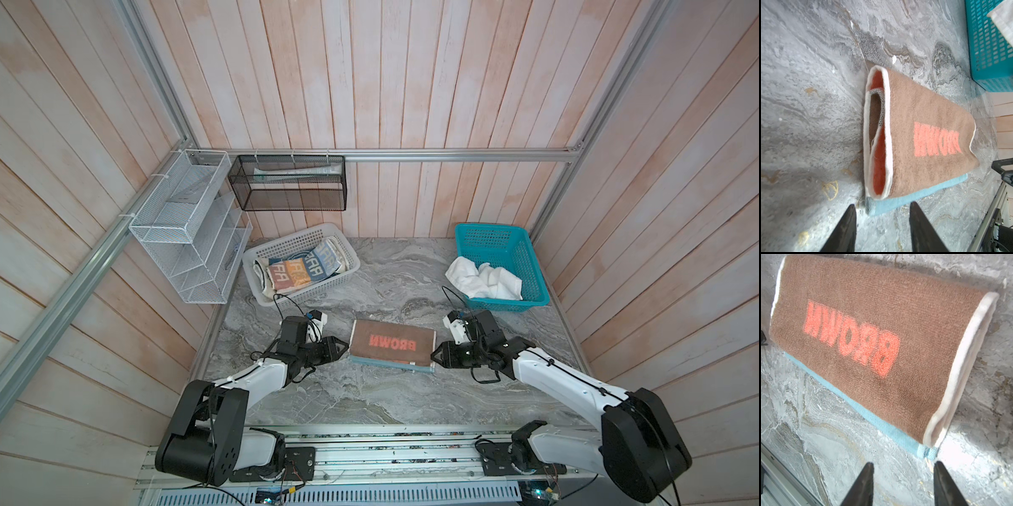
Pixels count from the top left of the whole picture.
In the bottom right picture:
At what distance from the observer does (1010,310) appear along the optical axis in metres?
0.107

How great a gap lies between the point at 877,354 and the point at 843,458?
0.138 meters

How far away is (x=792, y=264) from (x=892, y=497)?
27.7cm

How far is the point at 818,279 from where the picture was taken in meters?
0.191

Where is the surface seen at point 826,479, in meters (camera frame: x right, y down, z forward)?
(-0.080, 0.127, 0.242)

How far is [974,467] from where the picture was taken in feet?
0.418

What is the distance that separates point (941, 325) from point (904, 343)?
33mm

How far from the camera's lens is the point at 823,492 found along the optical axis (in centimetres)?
24.7

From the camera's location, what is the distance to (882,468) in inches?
7.19

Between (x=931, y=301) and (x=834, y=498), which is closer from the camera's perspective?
(x=931, y=301)

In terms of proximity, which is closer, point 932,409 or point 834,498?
point 932,409

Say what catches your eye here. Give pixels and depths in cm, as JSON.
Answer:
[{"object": "folded blue towel", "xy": [925, 452], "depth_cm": 14.3}, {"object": "folded salmon-brown towel", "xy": [872, 339], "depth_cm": 15.4}]

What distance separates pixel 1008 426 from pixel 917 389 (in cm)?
6.9

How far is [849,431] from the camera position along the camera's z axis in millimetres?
211

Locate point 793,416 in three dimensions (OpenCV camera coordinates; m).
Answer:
(-0.147, 0.054, 0.287)

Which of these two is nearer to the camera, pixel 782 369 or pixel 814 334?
pixel 814 334

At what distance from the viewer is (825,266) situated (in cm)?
18.4

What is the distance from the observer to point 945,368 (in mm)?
114
